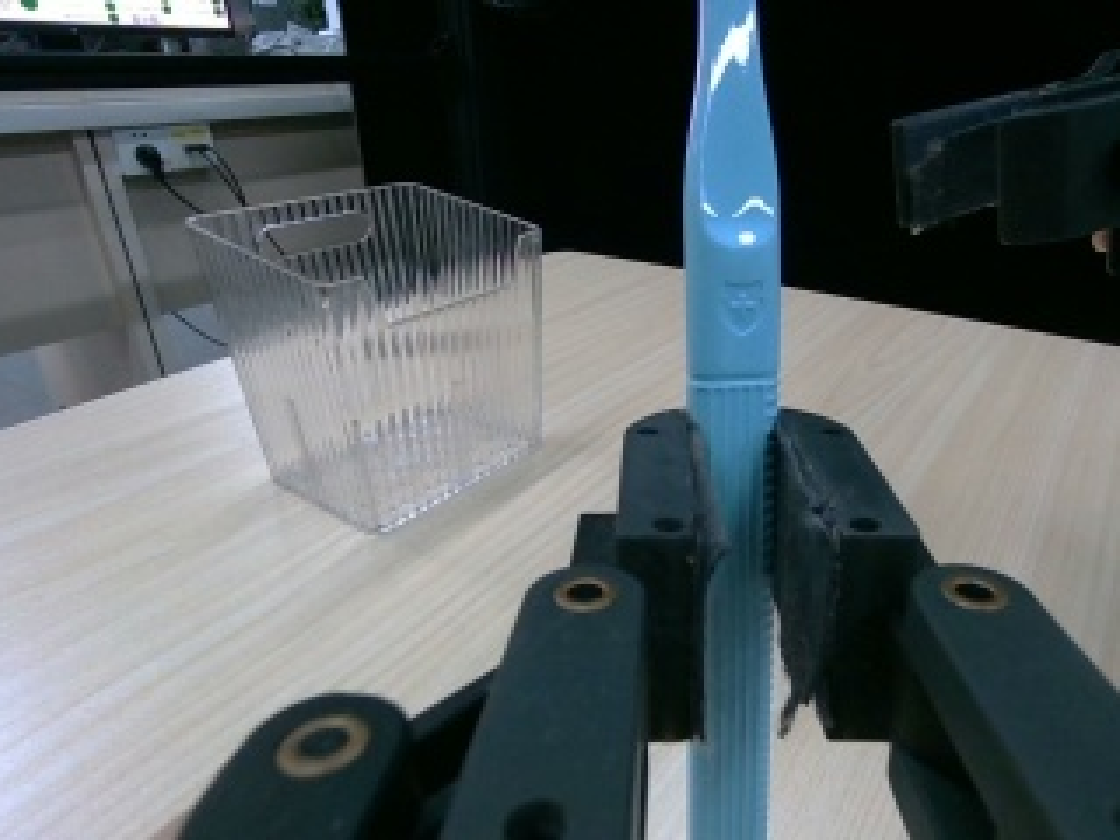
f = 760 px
Is the bin at 372,351 less wide than 5 centimetres? -> No.
Determine if the handle sits right or left of the bin at 372,351 in the picture. -> Right.
Is the bin at 372,351 a place that the handle reaches by moving closer to the camera or farther from the camera? -> Farther.
